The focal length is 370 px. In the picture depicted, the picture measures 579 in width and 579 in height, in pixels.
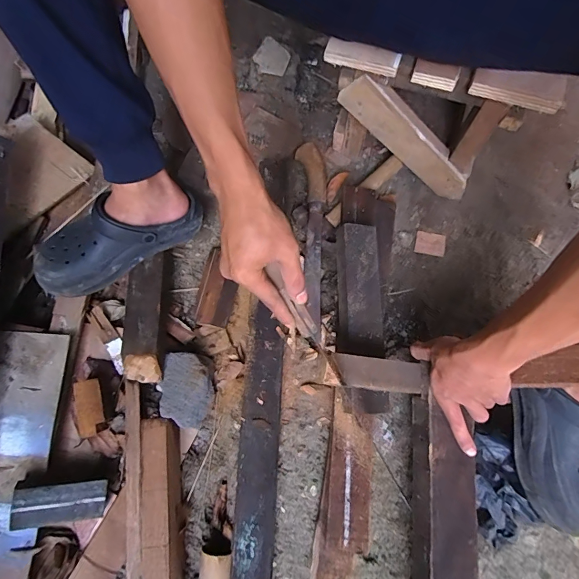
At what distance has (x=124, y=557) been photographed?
0.56 m

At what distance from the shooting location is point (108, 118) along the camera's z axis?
0.48m

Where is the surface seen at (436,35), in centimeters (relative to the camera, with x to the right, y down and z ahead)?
(15.5, -27.0, 39.4)

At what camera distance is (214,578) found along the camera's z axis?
1.741 ft

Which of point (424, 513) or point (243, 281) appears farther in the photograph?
point (424, 513)

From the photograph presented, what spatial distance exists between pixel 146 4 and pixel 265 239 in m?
0.20

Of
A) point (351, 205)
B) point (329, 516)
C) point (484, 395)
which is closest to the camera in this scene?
point (484, 395)

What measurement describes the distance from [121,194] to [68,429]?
382 mm

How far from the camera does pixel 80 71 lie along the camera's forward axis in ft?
1.45

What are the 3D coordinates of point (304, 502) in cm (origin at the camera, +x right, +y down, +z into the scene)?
(2.4, 33.6, 58.5)

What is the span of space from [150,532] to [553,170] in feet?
3.15

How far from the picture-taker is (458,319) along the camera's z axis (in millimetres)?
685

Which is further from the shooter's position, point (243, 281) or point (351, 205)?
point (351, 205)

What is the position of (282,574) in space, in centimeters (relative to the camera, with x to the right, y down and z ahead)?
(-1.0, 43.0, 56.0)

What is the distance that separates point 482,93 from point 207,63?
38.0cm

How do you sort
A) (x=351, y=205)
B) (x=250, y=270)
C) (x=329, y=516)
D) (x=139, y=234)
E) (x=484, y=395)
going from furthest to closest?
(x=351, y=205)
(x=139, y=234)
(x=329, y=516)
(x=484, y=395)
(x=250, y=270)

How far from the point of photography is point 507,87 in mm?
473

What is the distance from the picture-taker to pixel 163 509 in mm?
537

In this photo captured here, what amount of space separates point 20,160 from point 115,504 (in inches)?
23.25

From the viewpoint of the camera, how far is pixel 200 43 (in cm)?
29.4

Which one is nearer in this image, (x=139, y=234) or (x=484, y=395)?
(x=484, y=395)

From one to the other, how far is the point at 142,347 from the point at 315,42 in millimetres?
750

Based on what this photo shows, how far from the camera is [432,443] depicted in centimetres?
45.0
